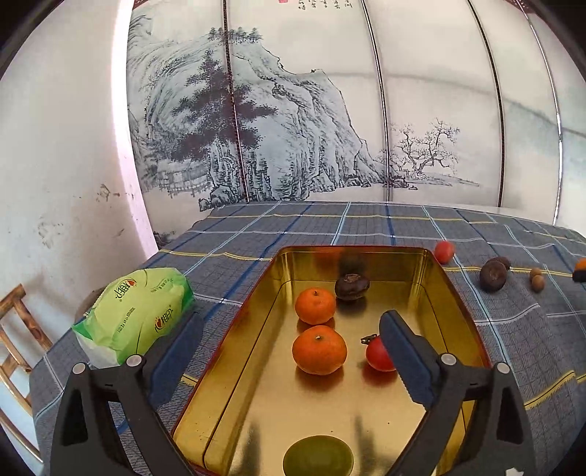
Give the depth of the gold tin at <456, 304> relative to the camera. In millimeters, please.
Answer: Estimated at 146mm.
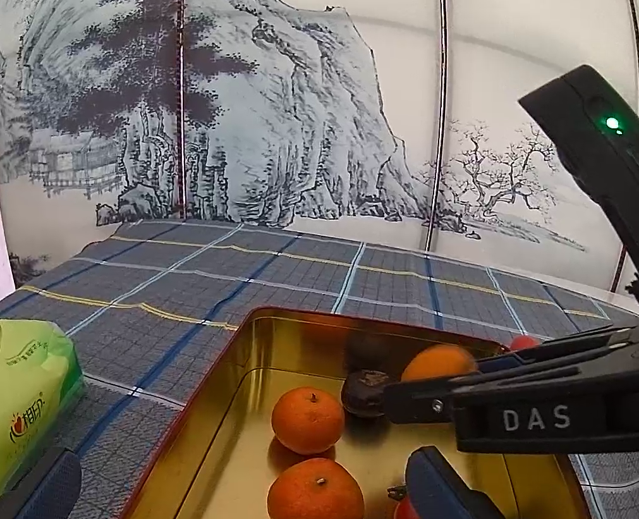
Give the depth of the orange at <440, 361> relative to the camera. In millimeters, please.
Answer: Estimated at 166mm.
